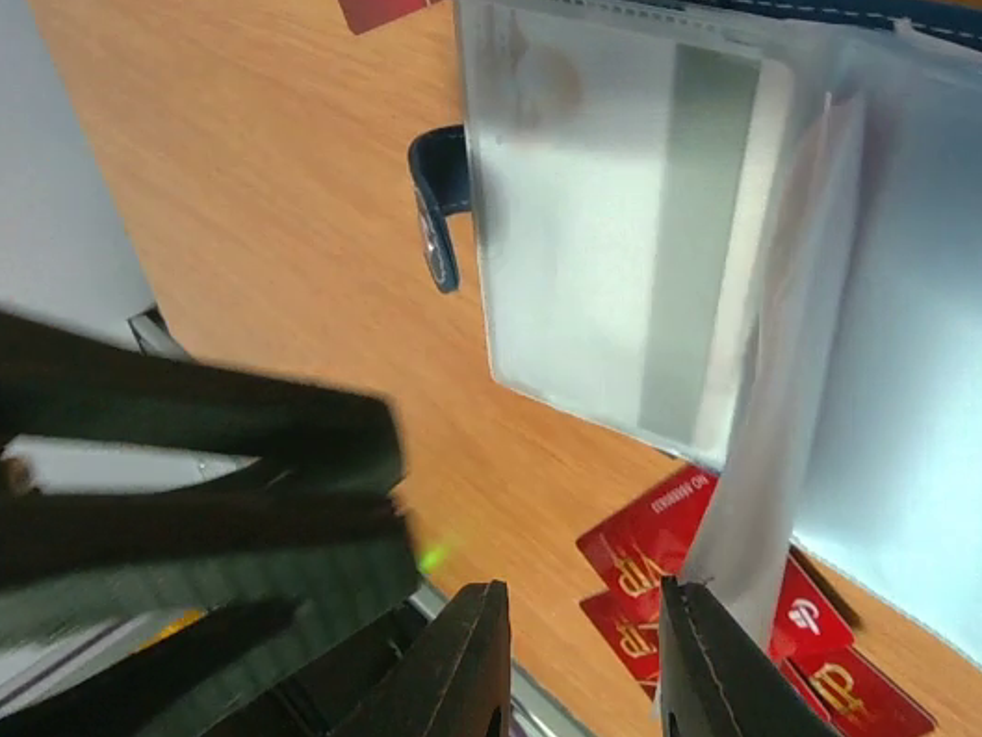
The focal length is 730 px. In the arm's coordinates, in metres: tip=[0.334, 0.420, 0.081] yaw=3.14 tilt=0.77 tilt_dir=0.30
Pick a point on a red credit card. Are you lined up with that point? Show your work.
Red credit card: pixel (875, 713)
Spot straight below the gripper: (760, 451)
Offset right in the picture: about 0.029 m
Offset up in the picture: about -0.090 m
Picture right, in the arm's axes = (cos(yaw), sin(yaw)) = (cos(3.14), sin(3.14)) = (-1.000, 0.002)
Picture up, in the arm's axes = (-sin(yaw), cos(yaw)) = (-0.002, -1.000)
Move = offset right * picture right + offset up * picture up = 0.029 * (-1.000, 0.002) + (-0.090) * (-0.002, -1.000) = (-0.029, 0.090) m
Goal = tip + move = (0.334, 0.420) + (-0.029, 0.090) = (0.305, 0.510) m
Length of the move = sqrt((-0.029)^2 + 0.090^2) = 0.095 m
Lined up (within 0.02 m)? 0.095 >= 0.02, so no
